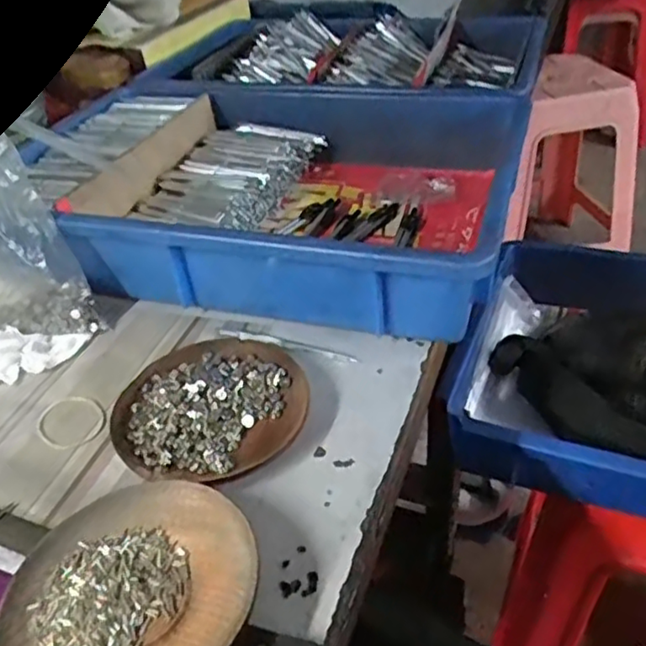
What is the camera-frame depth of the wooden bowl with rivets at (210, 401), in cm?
38.6
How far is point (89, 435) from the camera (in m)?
0.40
